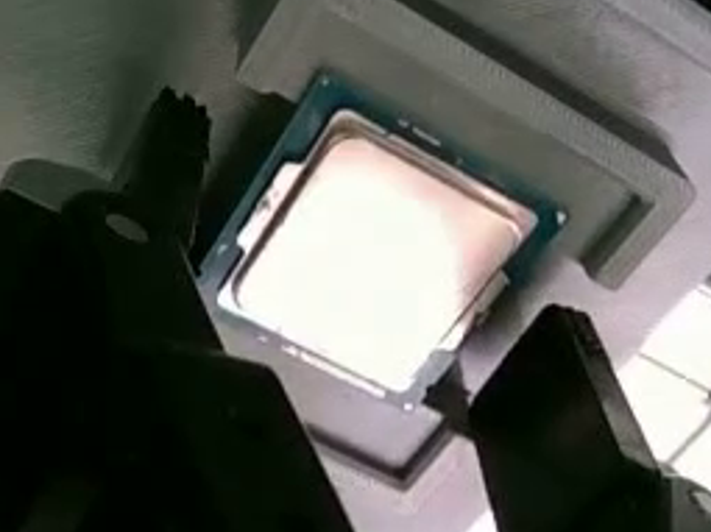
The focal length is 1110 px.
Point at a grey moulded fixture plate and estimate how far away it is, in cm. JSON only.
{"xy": [361, 29], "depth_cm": 12.7}
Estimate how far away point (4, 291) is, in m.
0.102
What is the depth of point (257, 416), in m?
0.089
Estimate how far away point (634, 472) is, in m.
0.119
